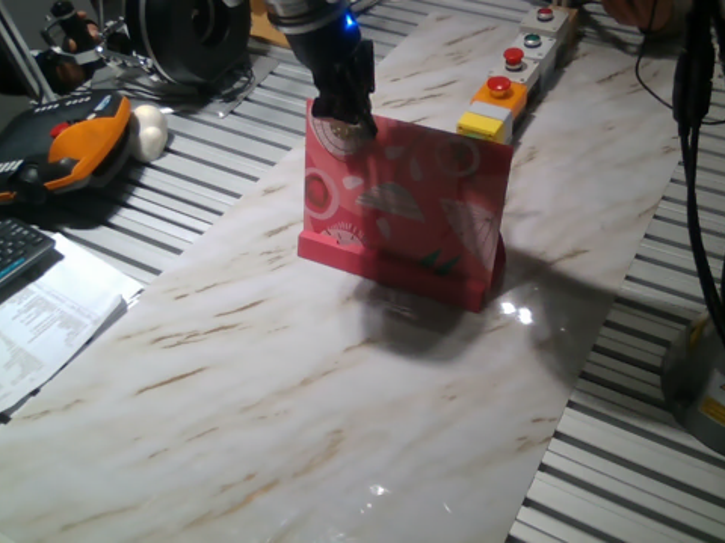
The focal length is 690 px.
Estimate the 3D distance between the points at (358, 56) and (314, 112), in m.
0.083
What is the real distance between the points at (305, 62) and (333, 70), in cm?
2.9
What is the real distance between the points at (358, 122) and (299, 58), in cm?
10.9
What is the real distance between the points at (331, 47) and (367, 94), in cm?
10.5
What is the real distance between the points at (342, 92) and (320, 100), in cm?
3.0
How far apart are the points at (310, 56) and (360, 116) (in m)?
0.103
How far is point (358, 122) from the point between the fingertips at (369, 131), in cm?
3.6
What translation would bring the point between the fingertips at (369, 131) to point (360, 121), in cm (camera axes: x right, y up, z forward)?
-0.6, 0.5, -3.5
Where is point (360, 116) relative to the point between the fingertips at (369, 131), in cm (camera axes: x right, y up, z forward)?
-0.5, 0.9, -4.4
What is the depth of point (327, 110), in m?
0.747
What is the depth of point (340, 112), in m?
0.764
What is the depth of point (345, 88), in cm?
77.1
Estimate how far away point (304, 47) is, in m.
0.716
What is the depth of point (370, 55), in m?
0.812
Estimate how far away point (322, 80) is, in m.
0.748
